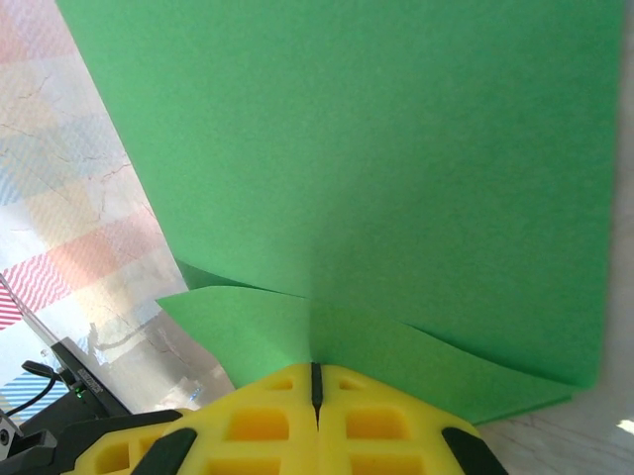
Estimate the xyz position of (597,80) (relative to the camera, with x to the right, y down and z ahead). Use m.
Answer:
(0.027, -0.015, 0.036)

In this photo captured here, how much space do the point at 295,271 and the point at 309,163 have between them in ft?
0.081

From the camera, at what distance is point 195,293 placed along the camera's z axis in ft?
0.348

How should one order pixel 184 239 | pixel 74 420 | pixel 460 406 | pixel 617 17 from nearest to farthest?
pixel 617 17 < pixel 460 406 < pixel 184 239 < pixel 74 420

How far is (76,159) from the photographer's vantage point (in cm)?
13.6

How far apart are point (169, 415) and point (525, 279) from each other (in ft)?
0.448

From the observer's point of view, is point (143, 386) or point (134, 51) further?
point (143, 386)

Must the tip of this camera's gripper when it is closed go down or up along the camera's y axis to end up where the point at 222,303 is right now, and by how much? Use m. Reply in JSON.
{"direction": "up", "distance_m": 0.018}

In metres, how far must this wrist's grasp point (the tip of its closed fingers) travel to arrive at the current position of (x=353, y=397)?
0.021

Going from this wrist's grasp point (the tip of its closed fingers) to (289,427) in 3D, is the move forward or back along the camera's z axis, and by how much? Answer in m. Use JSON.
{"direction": "back", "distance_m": 0.028}

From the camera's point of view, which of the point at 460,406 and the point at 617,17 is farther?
the point at 460,406

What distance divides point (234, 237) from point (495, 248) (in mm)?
56

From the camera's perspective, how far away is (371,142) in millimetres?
54

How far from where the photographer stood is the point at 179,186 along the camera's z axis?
0.090m

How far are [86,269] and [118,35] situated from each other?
0.512 feet

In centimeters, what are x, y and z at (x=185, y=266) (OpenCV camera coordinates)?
(-3.6, 0.8, 11.2)

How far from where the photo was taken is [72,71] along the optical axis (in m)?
0.106

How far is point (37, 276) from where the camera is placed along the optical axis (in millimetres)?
317

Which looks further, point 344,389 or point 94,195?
point 94,195

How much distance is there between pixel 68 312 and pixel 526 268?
0.336 metres

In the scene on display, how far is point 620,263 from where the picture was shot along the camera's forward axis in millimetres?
43

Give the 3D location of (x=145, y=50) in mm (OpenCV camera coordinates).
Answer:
(-32, -36, 74)

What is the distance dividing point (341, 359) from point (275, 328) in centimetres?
1.9

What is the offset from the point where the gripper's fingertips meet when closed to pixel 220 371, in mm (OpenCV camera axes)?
(-35, 13, 48)

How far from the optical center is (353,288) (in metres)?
0.070

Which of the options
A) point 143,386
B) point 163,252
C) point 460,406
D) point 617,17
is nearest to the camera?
point 617,17

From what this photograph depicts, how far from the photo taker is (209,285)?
0.354 ft
